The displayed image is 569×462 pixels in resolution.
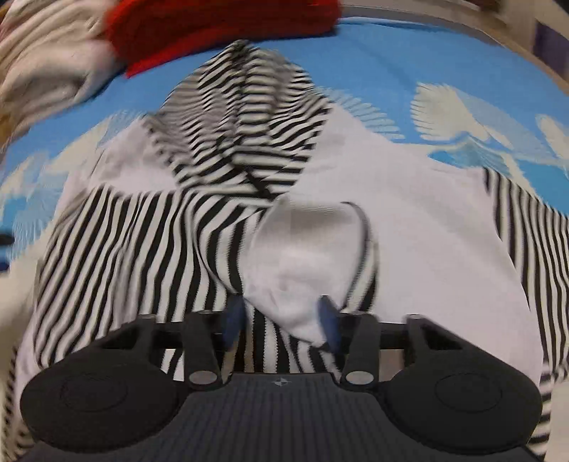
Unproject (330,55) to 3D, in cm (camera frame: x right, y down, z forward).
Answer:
(9.7, -37.1, 44.3)

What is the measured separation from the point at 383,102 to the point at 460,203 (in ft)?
0.666

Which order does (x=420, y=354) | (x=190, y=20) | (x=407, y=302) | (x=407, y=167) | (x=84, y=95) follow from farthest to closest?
(x=84, y=95), (x=190, y=20), (x=407, y=167), (x=407, y=302), (x=420, y=354)

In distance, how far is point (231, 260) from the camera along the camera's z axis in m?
0.210

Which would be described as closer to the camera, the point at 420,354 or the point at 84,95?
the point at 420,354

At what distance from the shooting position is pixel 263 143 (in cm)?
28.7

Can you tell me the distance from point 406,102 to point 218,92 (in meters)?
0.281

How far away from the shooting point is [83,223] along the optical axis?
25.7cm

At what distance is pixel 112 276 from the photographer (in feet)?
0.721

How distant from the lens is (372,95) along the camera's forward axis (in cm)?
34.4

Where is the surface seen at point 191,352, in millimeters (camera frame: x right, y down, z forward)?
(-26, 32, 68)

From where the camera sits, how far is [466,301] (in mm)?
173

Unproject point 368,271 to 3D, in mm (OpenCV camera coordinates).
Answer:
(65, 25, 195)

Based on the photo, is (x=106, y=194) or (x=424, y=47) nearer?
(x=106, y=194)

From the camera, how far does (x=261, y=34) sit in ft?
1.676

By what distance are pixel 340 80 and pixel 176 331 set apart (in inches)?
17.16

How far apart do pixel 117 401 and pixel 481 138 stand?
423 millimetres

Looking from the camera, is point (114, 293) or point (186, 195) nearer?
point (114, 293)

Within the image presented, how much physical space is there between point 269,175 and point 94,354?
9.02 inches

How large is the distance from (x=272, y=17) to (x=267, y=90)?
0.361m

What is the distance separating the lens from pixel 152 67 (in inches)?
21.32

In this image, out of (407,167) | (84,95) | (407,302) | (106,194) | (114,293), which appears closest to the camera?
(407,302)

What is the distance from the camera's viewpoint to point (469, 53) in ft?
1.523
